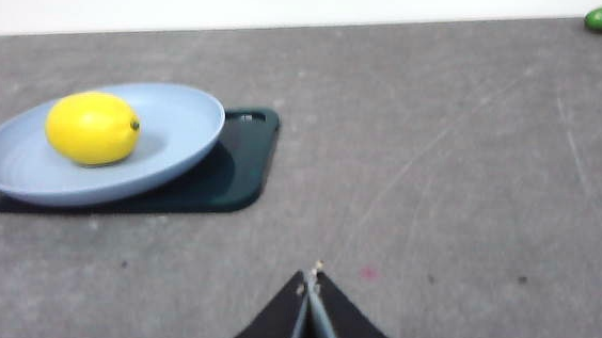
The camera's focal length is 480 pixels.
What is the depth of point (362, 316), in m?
0.102
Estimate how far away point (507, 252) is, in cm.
30.7
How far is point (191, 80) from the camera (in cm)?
58.2
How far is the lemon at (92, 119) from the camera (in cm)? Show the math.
Real size ≈ 5.9 cm
Opposite edges: (92, 92), (92, 164)
Apparent size = 164 - 92 = 72 px
Depth = focal length * real size / apparent size = 480 * 5.9 / 72 = 39.3 cm
